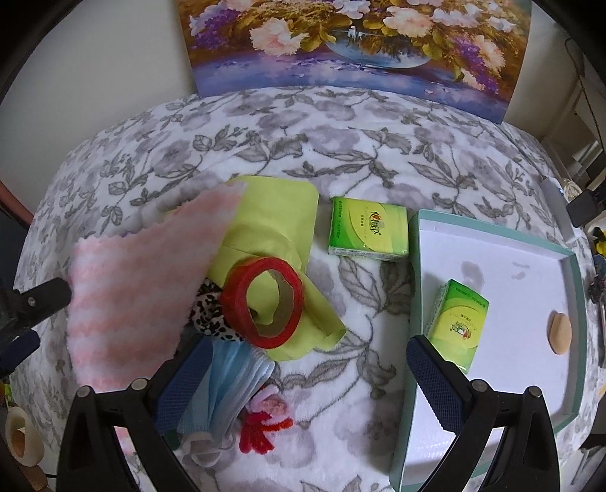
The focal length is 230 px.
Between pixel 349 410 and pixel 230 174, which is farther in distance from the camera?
pixel 230 174

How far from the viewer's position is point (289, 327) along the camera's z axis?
5.90 inches

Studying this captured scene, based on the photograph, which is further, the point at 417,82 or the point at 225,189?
the point at 417,82

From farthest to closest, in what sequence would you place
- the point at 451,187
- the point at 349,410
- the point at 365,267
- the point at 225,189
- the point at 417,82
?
the point at 417,82, the point at 451,187, the point at 365,267, the point at 349,410, the point at 225,189

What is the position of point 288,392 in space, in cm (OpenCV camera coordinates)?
(-1.4, 9.5, 15.6)

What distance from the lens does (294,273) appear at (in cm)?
15.2

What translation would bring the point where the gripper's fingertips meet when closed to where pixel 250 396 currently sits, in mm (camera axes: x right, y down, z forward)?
(-38, 49, 3)

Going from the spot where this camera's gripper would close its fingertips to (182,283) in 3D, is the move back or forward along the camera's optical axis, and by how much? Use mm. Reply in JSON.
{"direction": "back", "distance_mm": 20}

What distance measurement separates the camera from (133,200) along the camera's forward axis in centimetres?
22.8

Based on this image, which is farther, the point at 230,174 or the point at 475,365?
the point at 230,174

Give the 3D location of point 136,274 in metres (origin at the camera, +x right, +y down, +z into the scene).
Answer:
(-0.098, 0.005, 0.108)

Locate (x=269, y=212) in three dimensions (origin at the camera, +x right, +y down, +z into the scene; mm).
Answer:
(-29, -42, 175)

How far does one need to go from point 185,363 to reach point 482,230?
0.828 feet

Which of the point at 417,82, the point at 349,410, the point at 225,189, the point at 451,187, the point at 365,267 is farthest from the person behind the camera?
the point at 417,82

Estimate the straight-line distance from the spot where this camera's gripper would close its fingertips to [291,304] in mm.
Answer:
29

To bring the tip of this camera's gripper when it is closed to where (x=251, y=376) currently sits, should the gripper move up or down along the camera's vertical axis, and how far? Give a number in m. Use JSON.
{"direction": "down", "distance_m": 0.033}

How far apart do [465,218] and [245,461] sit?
27.9 cm

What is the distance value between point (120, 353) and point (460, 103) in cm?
54.8

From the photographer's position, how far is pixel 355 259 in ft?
0.63

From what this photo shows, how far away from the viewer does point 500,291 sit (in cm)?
17.3

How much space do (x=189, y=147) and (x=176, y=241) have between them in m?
0.22

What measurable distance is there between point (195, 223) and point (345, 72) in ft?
1.15

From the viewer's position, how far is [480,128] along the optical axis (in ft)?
0.88

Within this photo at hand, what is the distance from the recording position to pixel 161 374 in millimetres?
69

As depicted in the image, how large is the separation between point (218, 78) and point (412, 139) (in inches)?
12.86

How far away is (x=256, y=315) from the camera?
0.15 m

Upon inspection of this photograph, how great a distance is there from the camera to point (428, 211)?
0.17 meters
